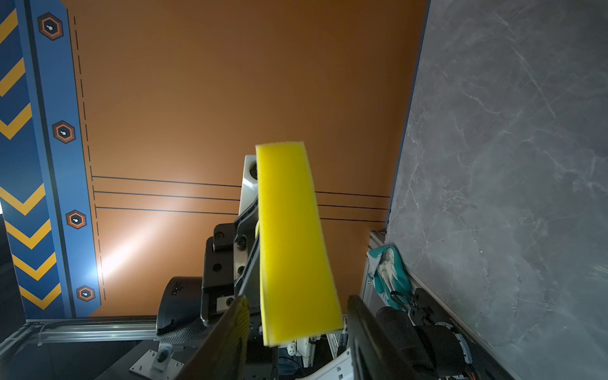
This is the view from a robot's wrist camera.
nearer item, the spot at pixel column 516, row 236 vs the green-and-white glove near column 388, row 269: the spot at pixel column 516, row 236
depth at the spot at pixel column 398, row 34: 51.9 centimetres
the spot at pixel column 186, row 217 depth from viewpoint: 56.0 centimetres
